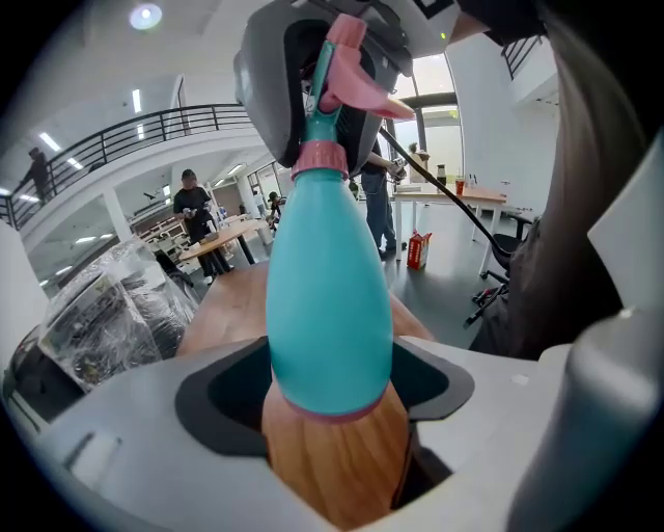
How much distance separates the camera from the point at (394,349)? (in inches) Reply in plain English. In this image, the depth of the point at (394,349) is roughly 3.6 inches.
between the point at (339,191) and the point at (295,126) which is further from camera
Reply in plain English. For the point at (339,191) versus the point at (295,126), the deeper object is the point at (339,191).
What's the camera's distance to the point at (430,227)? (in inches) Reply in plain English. In this image, the depth of the point at (430,227) is roughly 89.8 inches.
